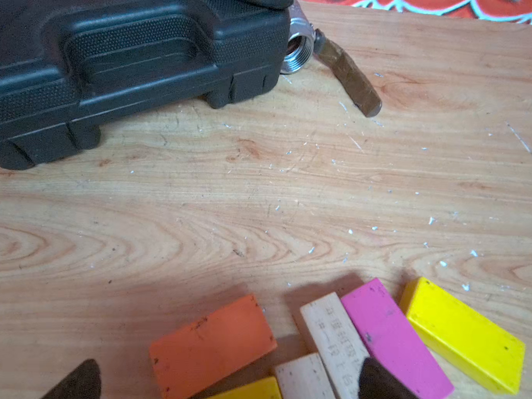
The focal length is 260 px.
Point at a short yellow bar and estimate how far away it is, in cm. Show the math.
Location: (455, 331)
Edge pixels: (447, 360), (479, 313)
Size in the image = sqrt((479 - 447)^2 + (360 - 313)^2) = 57 px
Physical size: about 3.1 cm
Distance = focal length * physical size / size in the image = 260 * 3.1 / 57 = 14.1 cm
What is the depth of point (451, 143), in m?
0.229
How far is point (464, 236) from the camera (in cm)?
18.6
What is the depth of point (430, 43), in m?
0.307
